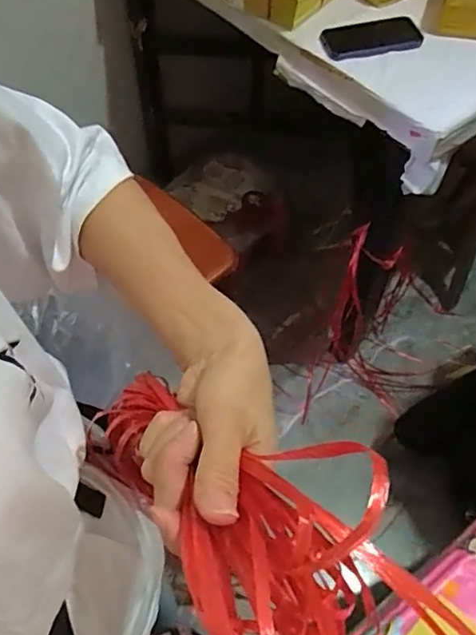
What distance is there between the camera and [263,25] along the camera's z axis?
3.320ft

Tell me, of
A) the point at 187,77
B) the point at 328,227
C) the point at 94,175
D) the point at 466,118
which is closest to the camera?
the point at 94,175

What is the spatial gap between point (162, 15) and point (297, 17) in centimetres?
60.5

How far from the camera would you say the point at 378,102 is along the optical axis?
888 mm

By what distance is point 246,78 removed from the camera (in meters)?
1.828

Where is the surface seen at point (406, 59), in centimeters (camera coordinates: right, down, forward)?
(27.5, -42.6, 92.9)

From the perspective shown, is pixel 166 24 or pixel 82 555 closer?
pixel 82 555

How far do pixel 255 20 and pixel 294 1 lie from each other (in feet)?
0.327

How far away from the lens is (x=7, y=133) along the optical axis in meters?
0.307

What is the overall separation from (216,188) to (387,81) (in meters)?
0.754

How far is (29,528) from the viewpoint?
10.86 inches

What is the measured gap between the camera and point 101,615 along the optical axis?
0.435 meters

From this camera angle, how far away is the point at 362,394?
1.518 meters

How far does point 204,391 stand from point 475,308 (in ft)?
4.890

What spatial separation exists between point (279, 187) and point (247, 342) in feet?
4.830

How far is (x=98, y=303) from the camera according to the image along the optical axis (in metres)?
0.861

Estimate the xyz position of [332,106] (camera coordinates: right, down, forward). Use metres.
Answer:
(0.161, -0.364, 0.962)

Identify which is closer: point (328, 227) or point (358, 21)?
point (358, 21)

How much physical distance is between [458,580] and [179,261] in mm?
480

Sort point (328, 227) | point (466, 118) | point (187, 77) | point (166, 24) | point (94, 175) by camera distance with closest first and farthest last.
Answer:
point (94, 175) → point (466, 118) → point (166, 24) → point (328, 227) → point (187, 77)

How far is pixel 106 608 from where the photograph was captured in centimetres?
44.0

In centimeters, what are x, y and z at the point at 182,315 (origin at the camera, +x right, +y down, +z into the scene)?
(-3.6, -0.1, 35.4)

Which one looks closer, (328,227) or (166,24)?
(166,24)
